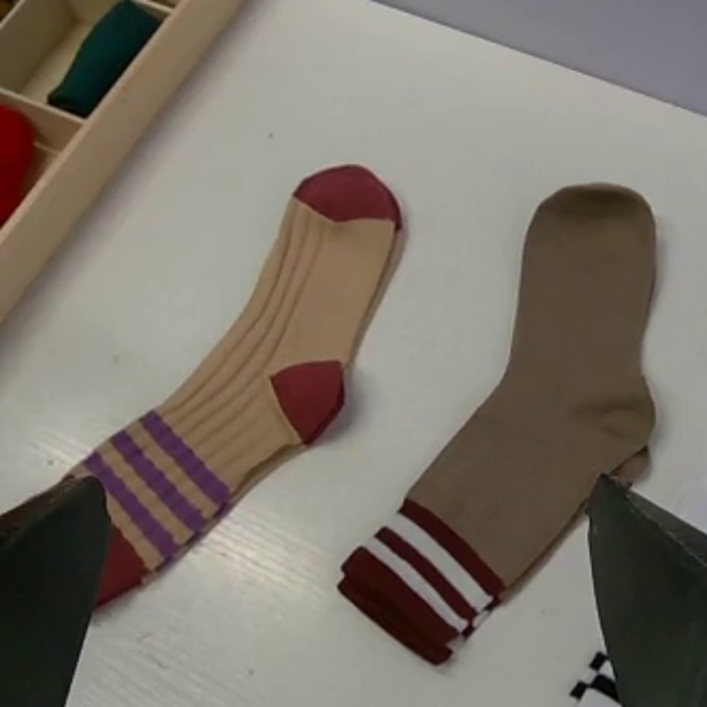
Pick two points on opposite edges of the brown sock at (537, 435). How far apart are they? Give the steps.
True span ≈ 29.4 cm
Opposite edges: (419, 652), (653, 225)
Apparent span = √((653 − 419)² + (652 − 225)²) = 487 px
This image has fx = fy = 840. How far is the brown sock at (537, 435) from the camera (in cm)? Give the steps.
Distance = focal length × true span ÷ apparent span = 840 × 29.4 ÷ 487 = 50.7 cm
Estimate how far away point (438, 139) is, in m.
0.584
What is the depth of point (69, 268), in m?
0.560
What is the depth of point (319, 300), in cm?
52.9
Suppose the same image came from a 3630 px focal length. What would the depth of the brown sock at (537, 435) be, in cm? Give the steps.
Distance = focal length × true span ÷ apparent span = 3630 × 29.4 ÷ 487 = 219.1 cm
